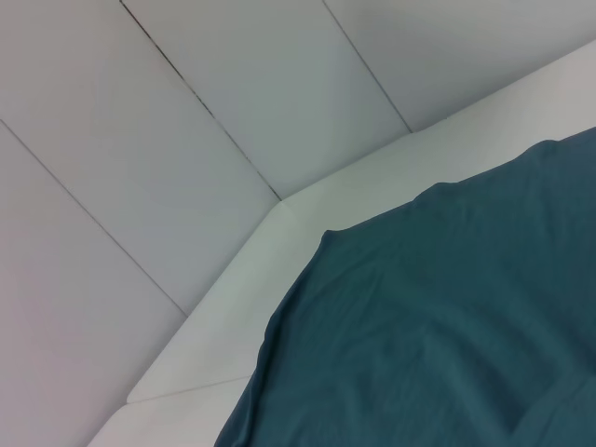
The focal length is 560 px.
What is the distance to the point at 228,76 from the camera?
3.906 ft

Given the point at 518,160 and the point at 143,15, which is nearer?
the point at 518,160

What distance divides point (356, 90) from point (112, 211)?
510 millimetres

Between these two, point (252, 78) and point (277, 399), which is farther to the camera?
point (252, 78)

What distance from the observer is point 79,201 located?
101.0 cm

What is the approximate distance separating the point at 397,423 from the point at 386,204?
1.484 feet

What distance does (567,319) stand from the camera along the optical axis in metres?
0.422

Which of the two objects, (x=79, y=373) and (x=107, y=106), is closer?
(x=79, y=373)

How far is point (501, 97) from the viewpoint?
0.913 metres

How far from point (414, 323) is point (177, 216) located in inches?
27.60

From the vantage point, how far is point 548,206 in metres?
0.563

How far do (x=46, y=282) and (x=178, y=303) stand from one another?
247 mm

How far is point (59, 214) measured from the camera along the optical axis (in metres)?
0.980

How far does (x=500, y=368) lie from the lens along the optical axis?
1.403 feet

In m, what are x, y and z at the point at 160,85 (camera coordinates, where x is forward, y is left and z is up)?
(1.199, 0.301, 0.297)

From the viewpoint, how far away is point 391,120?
3.543ft

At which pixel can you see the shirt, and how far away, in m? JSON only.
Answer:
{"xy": [447, 336], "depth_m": 0.502}

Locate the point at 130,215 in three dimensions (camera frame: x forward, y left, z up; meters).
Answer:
(1.072, 0.326, 0.019)
